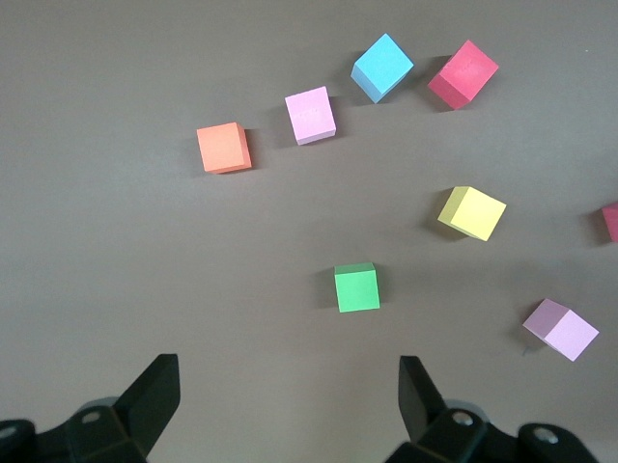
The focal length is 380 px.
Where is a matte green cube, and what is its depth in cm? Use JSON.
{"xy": [356, 286], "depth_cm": 56.6}
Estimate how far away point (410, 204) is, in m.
0.610
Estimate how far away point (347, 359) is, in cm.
64.3
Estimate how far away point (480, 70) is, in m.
0.525
